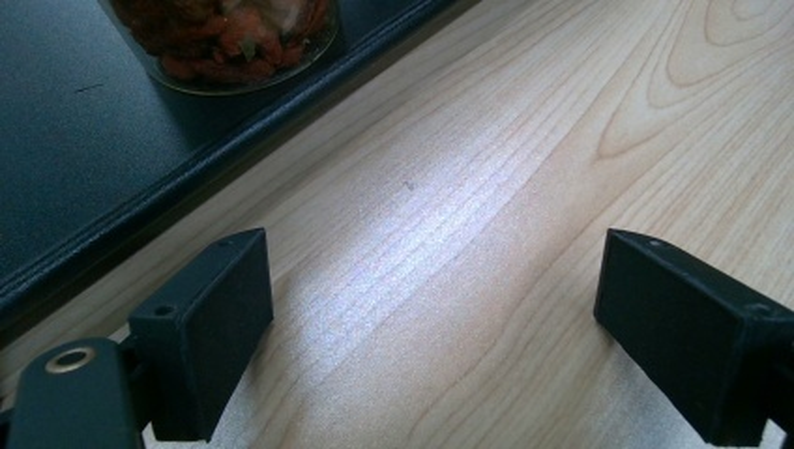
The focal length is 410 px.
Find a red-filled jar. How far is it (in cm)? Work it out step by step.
Pixel: (216, 47)
Edge pixels: (132, 47), (326, 47)
Size in the image = 326 - 132 = 194 px
Real size: about 5.4 cm
Distance from the camera = focal length * real size / size in the image = 410 * 5.4 / 194 = 11.4 cm
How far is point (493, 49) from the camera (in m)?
0.15
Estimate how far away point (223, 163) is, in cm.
10.4
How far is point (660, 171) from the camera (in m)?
0.12
